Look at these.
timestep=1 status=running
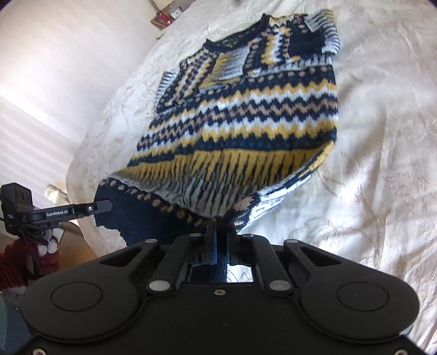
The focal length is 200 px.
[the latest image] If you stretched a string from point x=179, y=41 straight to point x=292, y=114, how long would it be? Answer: About 676 mm.
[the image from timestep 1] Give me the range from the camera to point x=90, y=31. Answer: About 1058 mm.
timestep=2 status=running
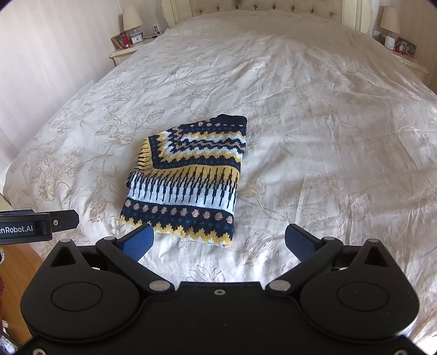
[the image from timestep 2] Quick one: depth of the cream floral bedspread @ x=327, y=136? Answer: About 399 mm.
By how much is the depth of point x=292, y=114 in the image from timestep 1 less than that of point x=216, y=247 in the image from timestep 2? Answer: 95 mm.
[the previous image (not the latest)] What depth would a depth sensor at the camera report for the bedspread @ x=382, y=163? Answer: About 135 mm.
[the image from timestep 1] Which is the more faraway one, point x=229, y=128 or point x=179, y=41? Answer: Point x=179, y=41.
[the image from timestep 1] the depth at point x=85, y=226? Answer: About 479 mm.
